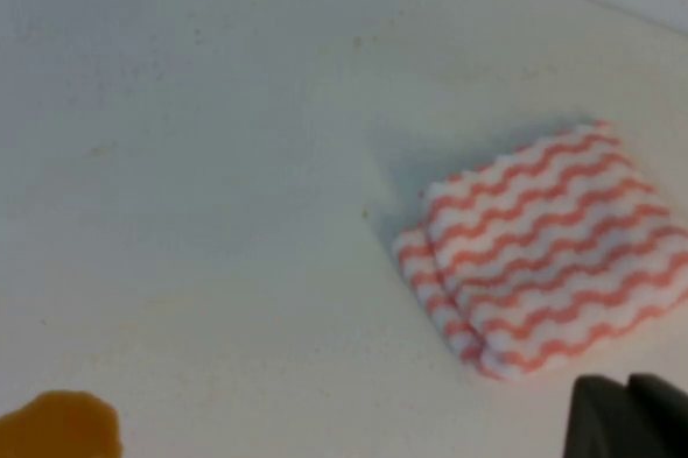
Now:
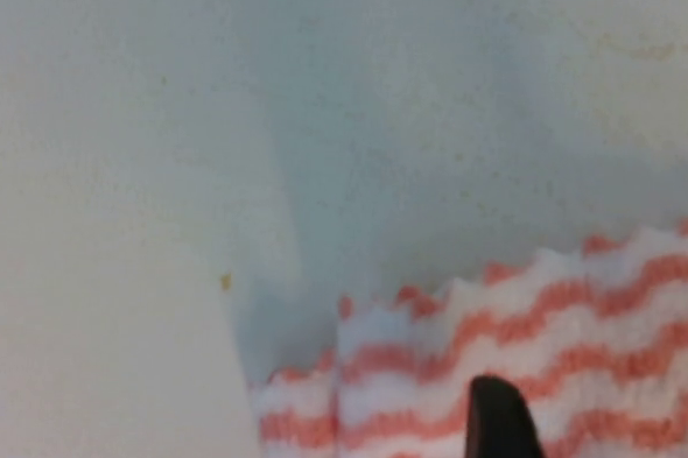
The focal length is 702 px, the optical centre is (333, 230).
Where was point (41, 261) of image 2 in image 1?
[240, 234]
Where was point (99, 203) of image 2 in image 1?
[260, 202]
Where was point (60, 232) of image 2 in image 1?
[245, 220]
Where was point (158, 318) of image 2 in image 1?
[301, 244]
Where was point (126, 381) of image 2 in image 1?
[294, 273]
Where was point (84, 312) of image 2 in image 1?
[266, 250]
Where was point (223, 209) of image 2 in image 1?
[318, 190]
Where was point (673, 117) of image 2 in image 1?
[523, 95]
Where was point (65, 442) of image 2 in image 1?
[274, 305]
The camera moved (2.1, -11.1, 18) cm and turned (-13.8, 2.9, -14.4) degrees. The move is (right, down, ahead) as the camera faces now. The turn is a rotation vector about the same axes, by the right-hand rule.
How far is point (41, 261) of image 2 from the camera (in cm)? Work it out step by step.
Match in image 1: (240, 234)
Lens distortion: small
With the camera's turn undone = (240, 234) rotated by (13.8, -2.9, 14.4) degrees = (224, 34)
Parallax in y = 34 - 261 = -227 px
Pixels from centre = 34 - 230 = -196 px
Depth = (focal length × move down - pixels from centre × move ahead) / parallax = (702 × (-11.1) - (-196) × 18) / (-227) = (-7792.2 - (-3528)) / (-227) = -4264.2 / (-227) = 18.8 cm
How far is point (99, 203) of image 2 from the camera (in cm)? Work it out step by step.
Match in image 1: (260, 202)
Lens distortion: small
With the camera's turn undone = (260, 202) rotated by (13.8, -2.9, 14.4) degrees = (252, 5)
Parallax in y = 5 - 203 = -198 px
Pixels from centre = 5 - 230 = -225 px
Depth = (focal length × move down - pixels from centre × move ahead) / parallax = (702 × (-11.1) - (-225) × 18) / (-198) = (-7792.2 - (-4050)) / (-198) = -3742.2 / (-198) = 18.9 cm
